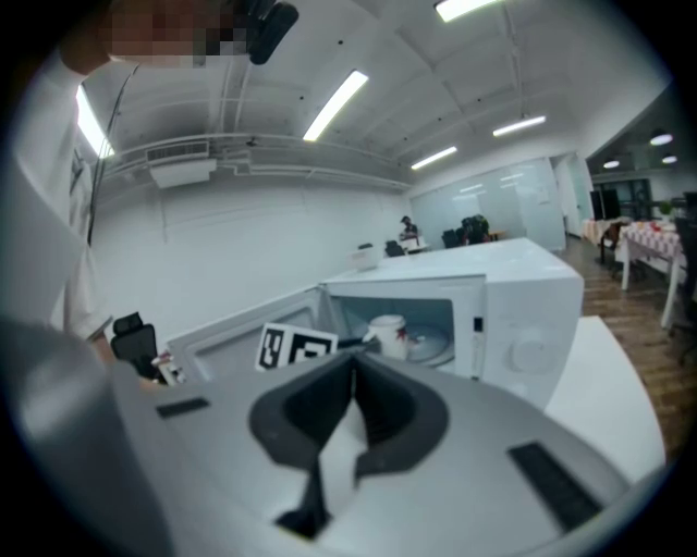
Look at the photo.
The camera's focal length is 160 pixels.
[INFO] the cup at (x=389, y=332) to the surface at (x=413, y=215) straight line (metres): 5.80
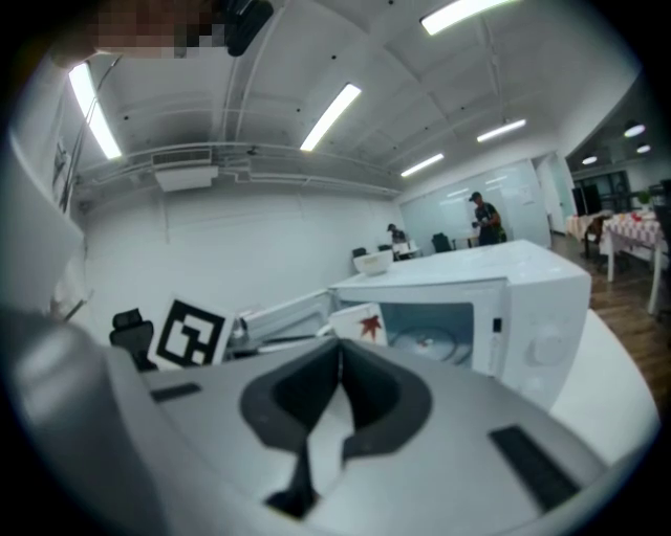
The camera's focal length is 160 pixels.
[INFO] the cup at (x=360, y=324) to the surface at (x=386, y=153) straight line (metres): 5.41
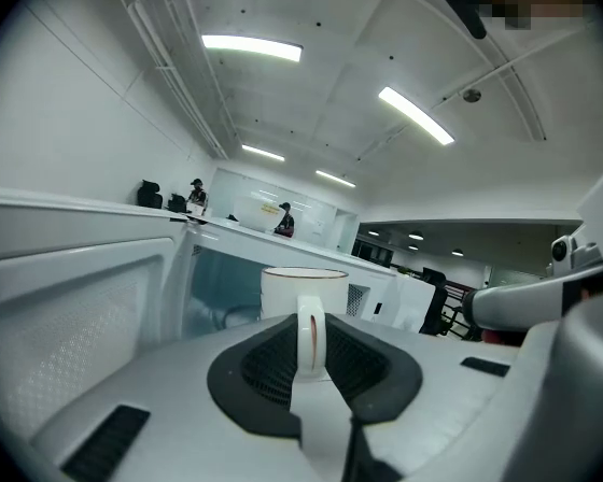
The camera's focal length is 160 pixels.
[INFO] the handle at (x=309, y=332) to the surface at (x=352, y=143) straight line (metres): 4.70
